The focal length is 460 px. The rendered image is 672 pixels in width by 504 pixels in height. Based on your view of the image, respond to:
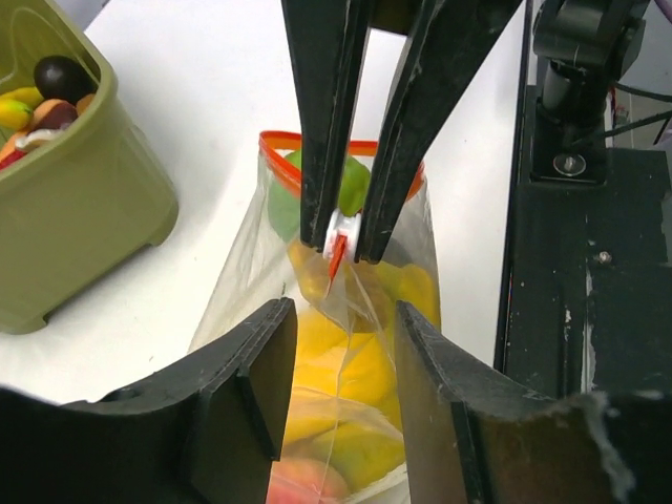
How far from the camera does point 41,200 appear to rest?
0.371 m

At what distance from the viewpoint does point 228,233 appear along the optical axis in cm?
48.8

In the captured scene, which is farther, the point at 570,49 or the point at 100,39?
the point at 100,39

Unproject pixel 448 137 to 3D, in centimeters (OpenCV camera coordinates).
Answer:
(12.5, -12.7, 50.0)

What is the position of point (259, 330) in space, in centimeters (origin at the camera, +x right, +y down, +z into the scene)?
(-1.9, 2.0, 11.5)

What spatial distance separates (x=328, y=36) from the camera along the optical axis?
10.6 cm

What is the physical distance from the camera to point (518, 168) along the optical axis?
1.508ft

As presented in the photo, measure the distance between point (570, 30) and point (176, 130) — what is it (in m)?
0.458

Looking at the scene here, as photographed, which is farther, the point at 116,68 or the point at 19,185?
the point at 116,68

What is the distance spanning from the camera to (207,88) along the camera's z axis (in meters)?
0.628

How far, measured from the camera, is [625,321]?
356 mm

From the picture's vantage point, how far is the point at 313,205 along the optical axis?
13.3cm

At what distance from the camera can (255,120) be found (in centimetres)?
57.5

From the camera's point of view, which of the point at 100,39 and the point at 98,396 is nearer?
the point at 98,396

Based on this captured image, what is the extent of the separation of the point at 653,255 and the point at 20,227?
52.9 centimetres

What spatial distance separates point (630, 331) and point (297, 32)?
36.5cm

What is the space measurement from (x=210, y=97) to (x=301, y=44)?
1.817 feet

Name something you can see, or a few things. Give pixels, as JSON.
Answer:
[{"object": "peach", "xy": [299, 483]}]
